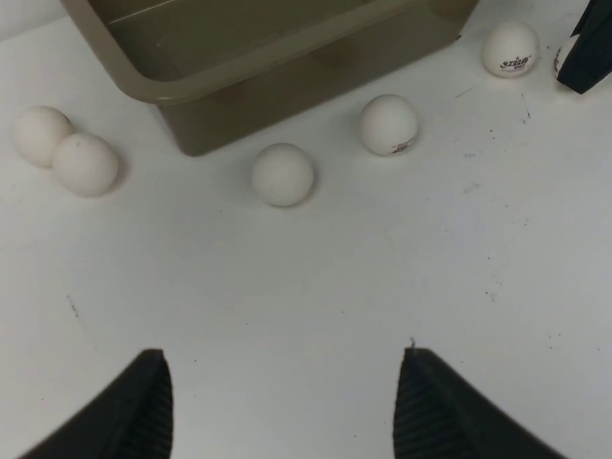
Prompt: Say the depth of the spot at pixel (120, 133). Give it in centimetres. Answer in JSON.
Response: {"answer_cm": 43.8}

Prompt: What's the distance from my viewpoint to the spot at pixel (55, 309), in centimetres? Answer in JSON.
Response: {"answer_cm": 35.6}

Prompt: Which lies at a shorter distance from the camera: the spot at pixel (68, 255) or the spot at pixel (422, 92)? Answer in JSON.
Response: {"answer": "spot at pixel (68, 255)"}

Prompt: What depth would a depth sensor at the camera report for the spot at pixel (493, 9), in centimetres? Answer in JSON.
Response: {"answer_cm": 53.4}

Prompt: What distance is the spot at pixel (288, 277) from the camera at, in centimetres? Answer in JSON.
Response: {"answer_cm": 37.6}

